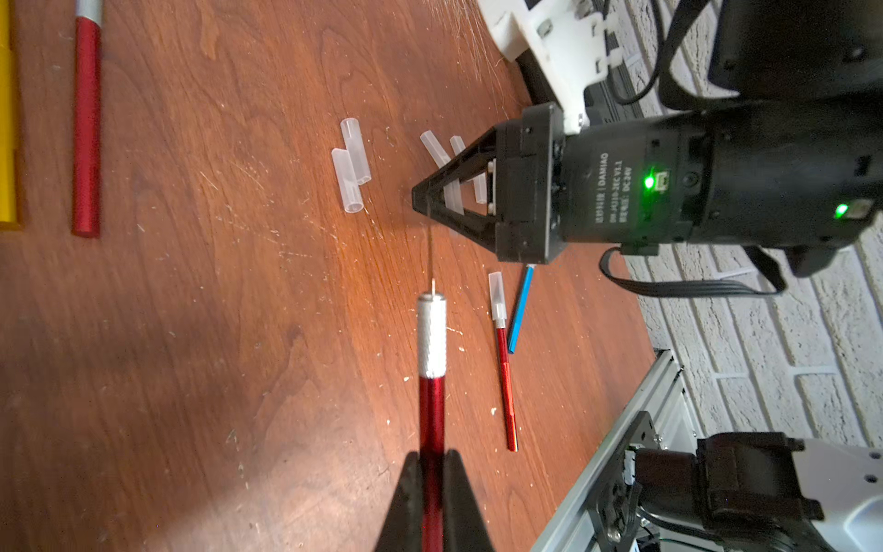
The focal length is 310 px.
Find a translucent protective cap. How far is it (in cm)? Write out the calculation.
Position in the image: (351, 194)
Edges: (340, 149), (355, 212)
Apparent span = √((355 - 340)² + (212 - 149)²) = 65 px
Physical span ≈ 4.2 cm
Depth = focal length · physical span / apparent span = 310 · 4.2 / 65 = 20.0 cm
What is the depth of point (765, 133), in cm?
12.5
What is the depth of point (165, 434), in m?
0.13
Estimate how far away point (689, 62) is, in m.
0.50
